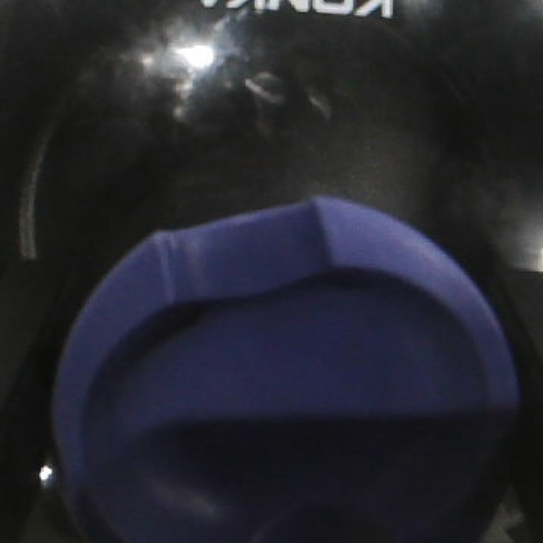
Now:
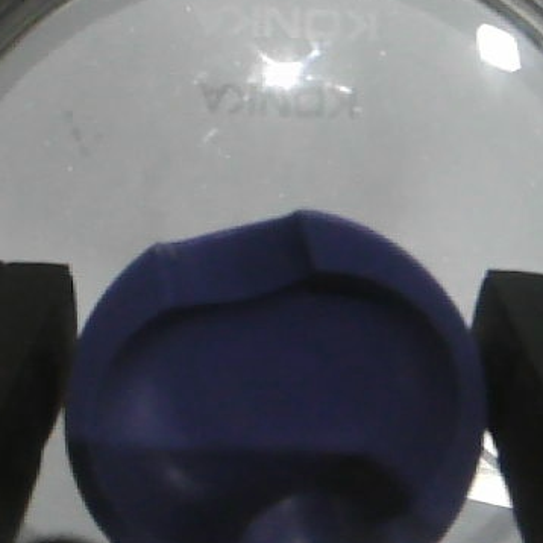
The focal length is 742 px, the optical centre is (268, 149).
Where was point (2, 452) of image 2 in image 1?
on the gripper
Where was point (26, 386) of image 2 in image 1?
on the gripper
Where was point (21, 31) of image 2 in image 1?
out of view
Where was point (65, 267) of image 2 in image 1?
on the gripper
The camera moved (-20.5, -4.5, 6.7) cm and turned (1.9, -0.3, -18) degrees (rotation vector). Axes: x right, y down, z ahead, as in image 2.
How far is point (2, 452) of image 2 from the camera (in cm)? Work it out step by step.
Match in image 1: it moves with the camera, so can't triangulate
Depth ≈ 7.9 cm
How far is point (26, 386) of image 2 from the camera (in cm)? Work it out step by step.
Match in image 1: it moves with the camera, so can't triangulate
Depth ≈ 8.7 cm
